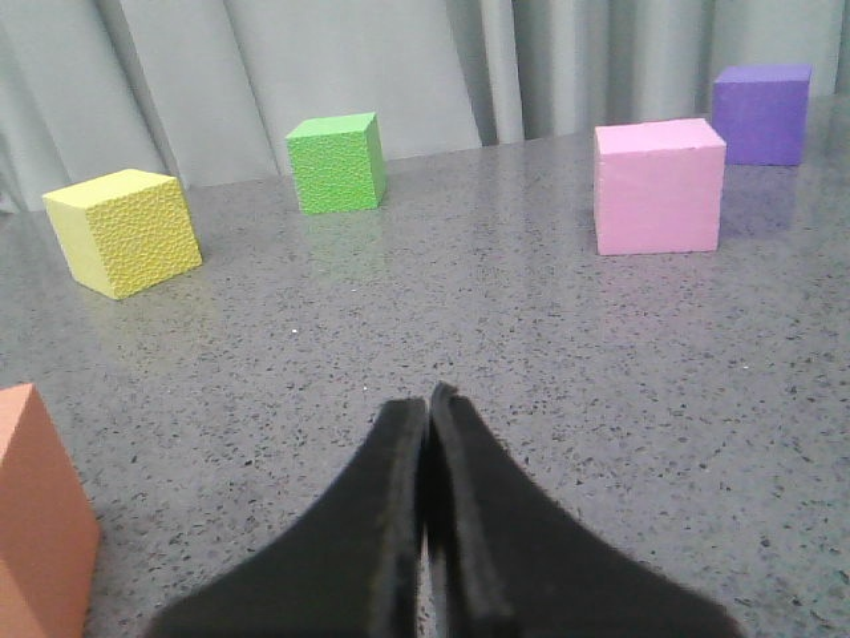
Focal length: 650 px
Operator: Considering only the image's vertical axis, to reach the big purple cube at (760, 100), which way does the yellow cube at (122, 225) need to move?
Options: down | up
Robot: up
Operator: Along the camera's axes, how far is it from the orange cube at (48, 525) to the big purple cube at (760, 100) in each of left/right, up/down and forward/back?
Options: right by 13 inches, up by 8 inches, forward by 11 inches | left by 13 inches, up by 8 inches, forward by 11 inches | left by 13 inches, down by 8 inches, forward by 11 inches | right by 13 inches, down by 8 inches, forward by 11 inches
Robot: right by 13 inches, up by 8 inches, forward by 11 inches
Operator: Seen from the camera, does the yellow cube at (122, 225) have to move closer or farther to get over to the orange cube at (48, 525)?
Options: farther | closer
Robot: closer
